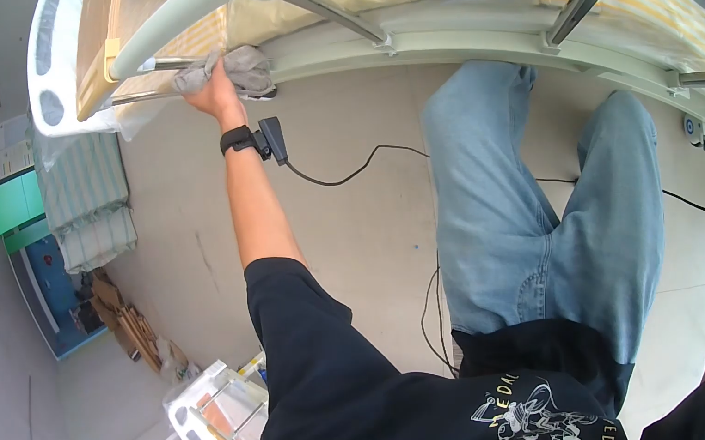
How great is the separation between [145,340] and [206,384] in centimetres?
386.1

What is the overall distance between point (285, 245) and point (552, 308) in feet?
1.244

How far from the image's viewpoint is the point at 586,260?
0.906 feet

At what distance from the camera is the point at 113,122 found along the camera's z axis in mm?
716

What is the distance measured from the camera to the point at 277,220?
1.038ft

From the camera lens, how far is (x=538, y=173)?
63.2 cm

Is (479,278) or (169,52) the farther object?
(169,52)

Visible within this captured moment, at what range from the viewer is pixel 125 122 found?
27.13 inches

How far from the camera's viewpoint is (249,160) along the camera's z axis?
337 millimetres

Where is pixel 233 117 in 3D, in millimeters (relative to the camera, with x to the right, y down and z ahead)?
(-161, -142, 349)

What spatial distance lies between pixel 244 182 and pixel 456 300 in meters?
0.343

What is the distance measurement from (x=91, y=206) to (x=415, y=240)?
2.777 metres

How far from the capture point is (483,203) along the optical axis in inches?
13.88

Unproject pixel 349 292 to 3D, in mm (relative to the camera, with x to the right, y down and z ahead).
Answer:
(-11, 311, 1191)

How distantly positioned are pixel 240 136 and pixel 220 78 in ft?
0.364

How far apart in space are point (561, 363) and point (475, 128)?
349mm

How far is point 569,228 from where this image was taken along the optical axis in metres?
0.302

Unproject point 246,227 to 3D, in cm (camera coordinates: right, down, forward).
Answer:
(-11.5, 0.8, 29.5)

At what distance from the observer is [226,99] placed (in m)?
0.348
